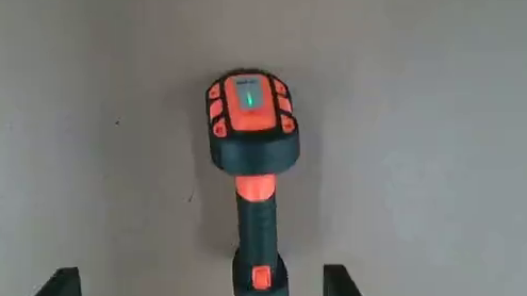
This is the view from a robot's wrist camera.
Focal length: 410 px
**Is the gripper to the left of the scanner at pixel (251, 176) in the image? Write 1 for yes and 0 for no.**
1

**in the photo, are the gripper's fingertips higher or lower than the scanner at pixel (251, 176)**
lower

